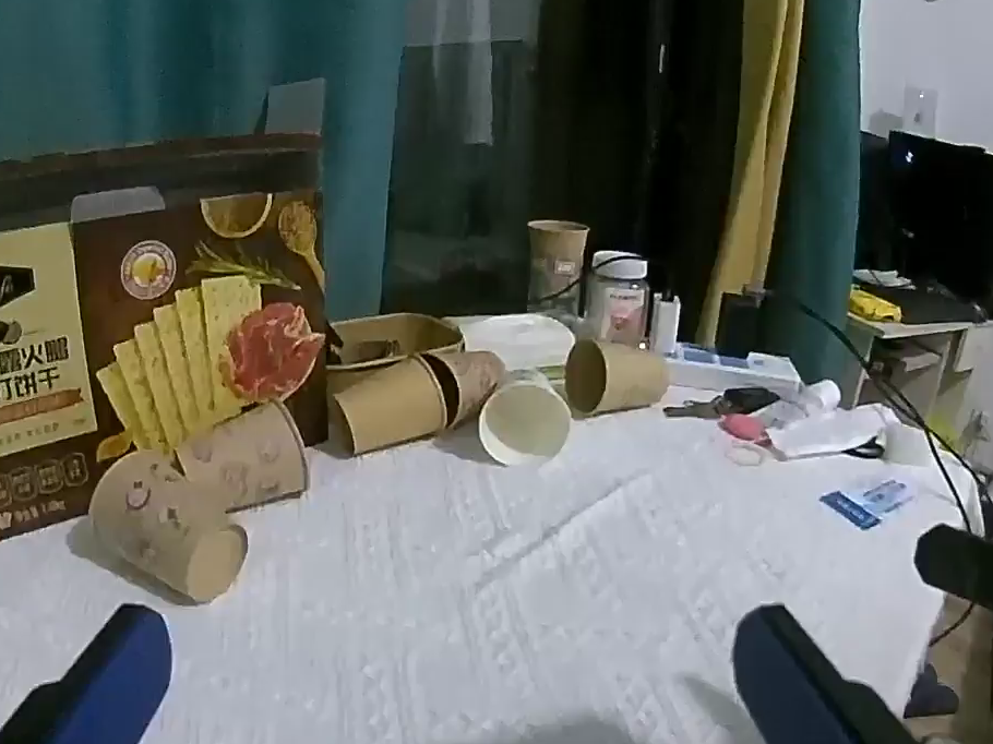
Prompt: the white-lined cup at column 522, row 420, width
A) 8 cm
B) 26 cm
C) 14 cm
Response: A) 8 cm

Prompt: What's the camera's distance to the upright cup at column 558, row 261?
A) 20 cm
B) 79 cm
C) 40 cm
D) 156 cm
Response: B) 79 cm

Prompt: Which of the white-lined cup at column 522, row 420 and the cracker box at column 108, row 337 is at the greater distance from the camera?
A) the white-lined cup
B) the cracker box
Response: A) the white-lined cup

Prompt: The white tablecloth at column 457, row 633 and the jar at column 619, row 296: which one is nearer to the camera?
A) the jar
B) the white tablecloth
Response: B) the white tablecloth

